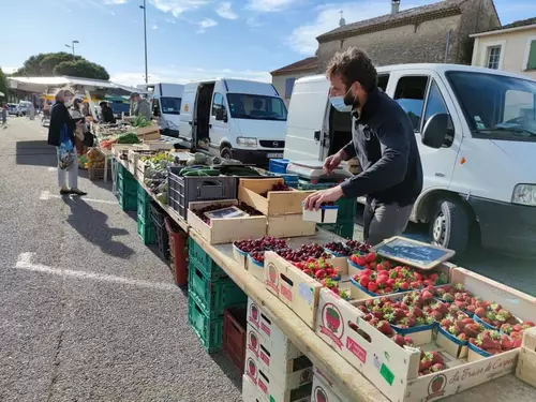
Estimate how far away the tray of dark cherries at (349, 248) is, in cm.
233.3
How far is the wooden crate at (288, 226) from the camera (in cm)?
297.3
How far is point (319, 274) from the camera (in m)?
1.984
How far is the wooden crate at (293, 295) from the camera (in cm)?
183.3
